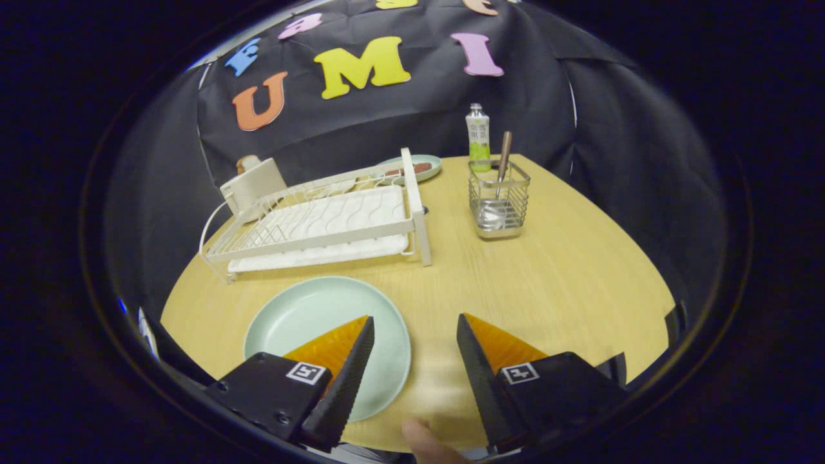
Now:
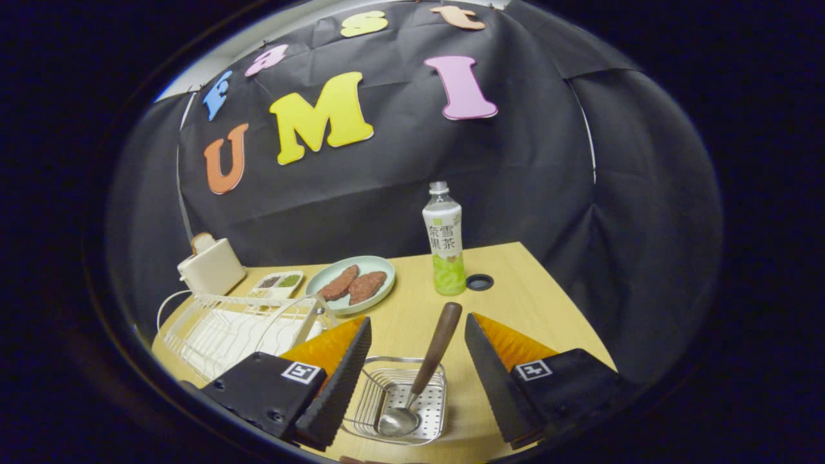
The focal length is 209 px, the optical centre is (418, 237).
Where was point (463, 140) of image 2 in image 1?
[477, 88]
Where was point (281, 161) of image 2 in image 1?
[325, 96]
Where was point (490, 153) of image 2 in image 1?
[497, 98]
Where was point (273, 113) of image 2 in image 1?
[318, 62]
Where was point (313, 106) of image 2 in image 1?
[358, 57]
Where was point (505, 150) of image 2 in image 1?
[507, 97]
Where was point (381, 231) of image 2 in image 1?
[415, 146]
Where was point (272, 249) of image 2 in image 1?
[309, 169]
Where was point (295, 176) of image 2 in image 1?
[339, 107]
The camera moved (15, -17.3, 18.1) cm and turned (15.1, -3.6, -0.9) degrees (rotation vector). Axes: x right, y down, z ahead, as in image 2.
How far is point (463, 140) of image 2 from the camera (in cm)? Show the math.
Match in image 1: (477, 88)
Lens distortion: too large to triangulate
Depth by eye ≈ 50.4 cm
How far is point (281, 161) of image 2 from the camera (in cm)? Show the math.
Match in image 1: (325, 96)
Lens distortion: too large to triangulate
Depth by eye ≈ 52.4 cm
